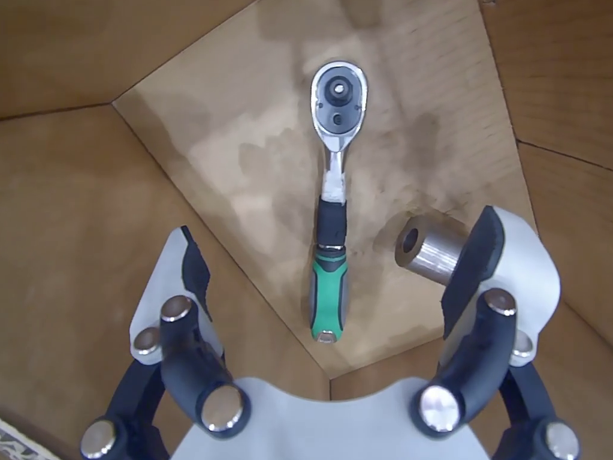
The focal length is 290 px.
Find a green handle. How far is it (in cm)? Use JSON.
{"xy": [330, 264], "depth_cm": 22.0}
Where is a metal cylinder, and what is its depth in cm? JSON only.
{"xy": [428, 249], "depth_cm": 19.4}
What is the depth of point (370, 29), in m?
0.178
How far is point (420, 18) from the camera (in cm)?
17.7
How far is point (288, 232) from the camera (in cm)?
23.3
